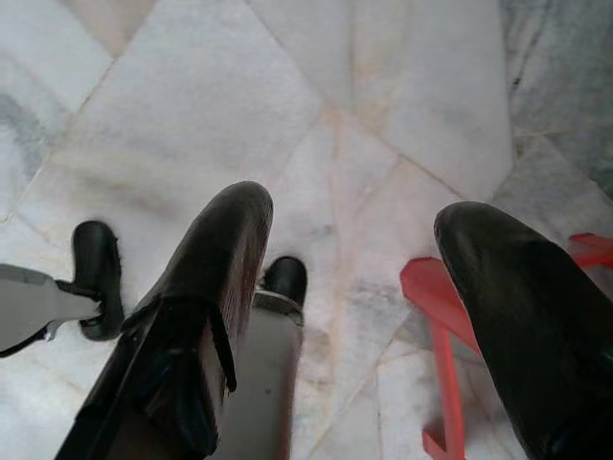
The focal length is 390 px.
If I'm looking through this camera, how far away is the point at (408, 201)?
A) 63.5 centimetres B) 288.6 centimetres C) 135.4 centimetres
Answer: A
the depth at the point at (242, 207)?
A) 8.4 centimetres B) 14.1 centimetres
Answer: A
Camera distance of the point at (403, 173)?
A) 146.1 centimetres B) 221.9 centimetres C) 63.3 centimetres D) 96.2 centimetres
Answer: C
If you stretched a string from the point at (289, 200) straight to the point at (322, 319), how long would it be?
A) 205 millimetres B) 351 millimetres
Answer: A
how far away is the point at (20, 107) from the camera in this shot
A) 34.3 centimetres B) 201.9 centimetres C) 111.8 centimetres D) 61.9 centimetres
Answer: D
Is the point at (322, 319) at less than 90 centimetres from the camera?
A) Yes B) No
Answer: A
